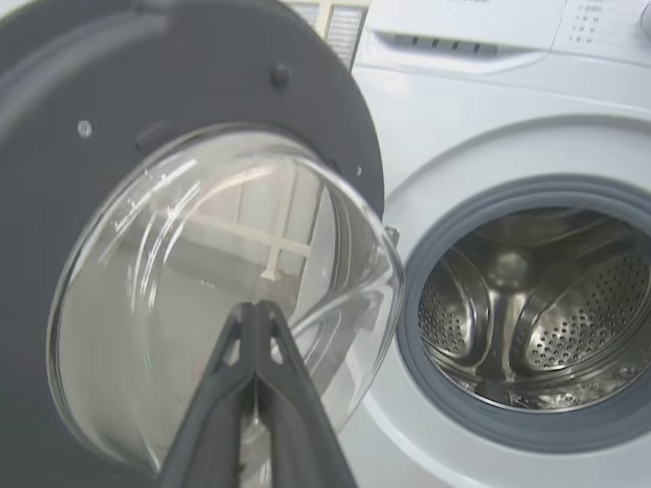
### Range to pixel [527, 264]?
89.2 cm

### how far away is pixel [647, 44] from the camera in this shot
45.8 cm

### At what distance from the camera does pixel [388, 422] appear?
60.9 cm

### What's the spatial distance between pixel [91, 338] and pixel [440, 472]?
54.8 cm

